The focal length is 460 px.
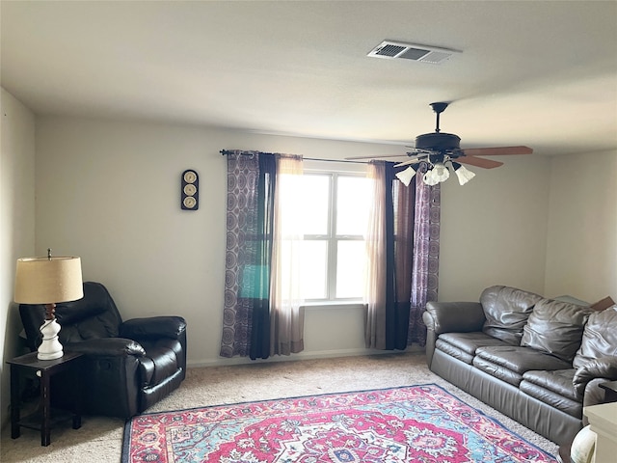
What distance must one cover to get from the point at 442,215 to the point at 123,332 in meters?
3.79

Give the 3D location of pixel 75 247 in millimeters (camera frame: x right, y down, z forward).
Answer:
(-2216, 151, 4375)

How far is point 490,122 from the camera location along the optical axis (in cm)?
404

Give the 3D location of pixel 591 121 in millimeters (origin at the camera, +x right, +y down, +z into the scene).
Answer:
(2399, -936, 3898)

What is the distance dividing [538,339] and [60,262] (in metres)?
4.04

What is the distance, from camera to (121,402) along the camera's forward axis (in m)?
3.38

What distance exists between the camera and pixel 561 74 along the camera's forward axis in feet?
8.87

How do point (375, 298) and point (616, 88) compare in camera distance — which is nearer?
point (616, 88)

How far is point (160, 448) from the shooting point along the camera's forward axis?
10.1 feet

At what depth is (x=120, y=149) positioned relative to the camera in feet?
14.7

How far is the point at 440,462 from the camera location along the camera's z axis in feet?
9.78

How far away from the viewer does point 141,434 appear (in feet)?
10.6

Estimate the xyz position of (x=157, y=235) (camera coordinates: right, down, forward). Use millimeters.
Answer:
(-1513, 43, 4609)

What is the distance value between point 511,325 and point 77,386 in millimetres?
3933

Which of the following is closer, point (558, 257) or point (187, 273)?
point (187, 273)

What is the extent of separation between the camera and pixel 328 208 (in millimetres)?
5258

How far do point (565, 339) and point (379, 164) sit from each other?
8.27ft

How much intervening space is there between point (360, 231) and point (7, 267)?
346 cm

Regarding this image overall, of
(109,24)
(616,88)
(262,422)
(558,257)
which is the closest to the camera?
(109,24)

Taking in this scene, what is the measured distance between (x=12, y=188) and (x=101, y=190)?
0.92 m

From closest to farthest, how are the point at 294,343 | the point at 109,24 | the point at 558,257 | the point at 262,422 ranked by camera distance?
the point at 109,24
the point at 262,422
the point at 294,343
the point at 558,257

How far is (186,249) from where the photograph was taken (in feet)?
15.4

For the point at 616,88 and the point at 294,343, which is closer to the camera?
the point at 616,88
